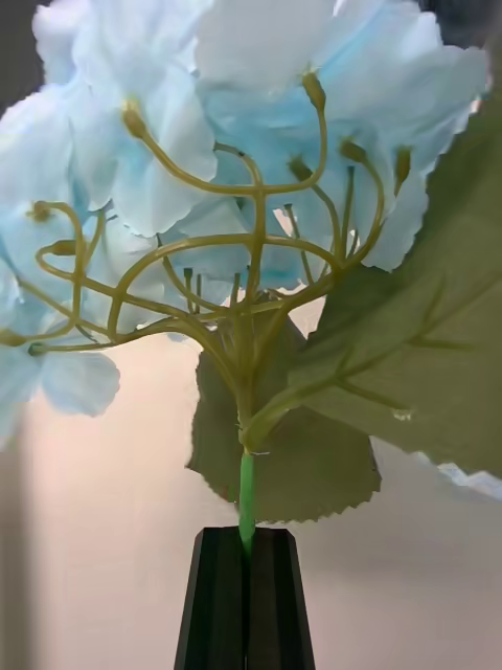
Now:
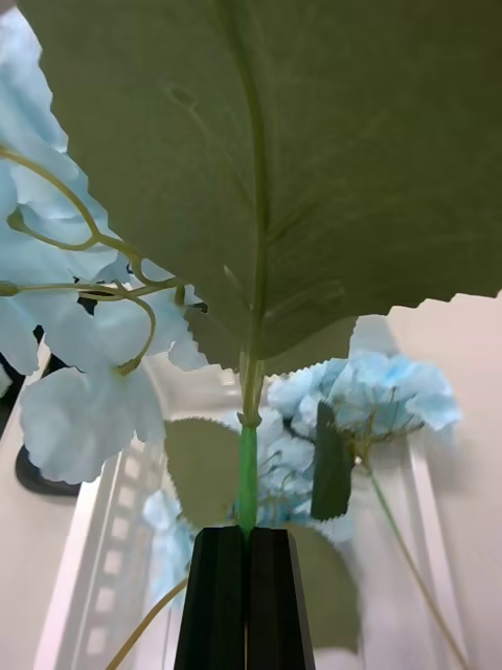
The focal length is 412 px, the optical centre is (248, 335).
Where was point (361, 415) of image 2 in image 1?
out of view
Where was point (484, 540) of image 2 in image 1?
[95, 652]
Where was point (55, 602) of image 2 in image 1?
out of view
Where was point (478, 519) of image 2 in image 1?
[89, 614]
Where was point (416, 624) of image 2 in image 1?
out of view
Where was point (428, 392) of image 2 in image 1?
out of view
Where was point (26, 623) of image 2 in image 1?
out of view
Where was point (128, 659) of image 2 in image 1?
out of view
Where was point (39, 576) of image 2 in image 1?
out of view
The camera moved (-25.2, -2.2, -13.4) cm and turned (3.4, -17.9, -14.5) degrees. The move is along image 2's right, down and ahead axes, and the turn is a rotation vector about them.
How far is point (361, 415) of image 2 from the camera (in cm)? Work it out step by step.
In image 1: out of view, so can't triangulate
Estimated depth ≈ 36.4 cm
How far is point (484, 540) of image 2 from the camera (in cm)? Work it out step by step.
In image 1: (95, 652)
Lens distortion: too large to triangulate
Estimated depth ≈ 34.6 cm
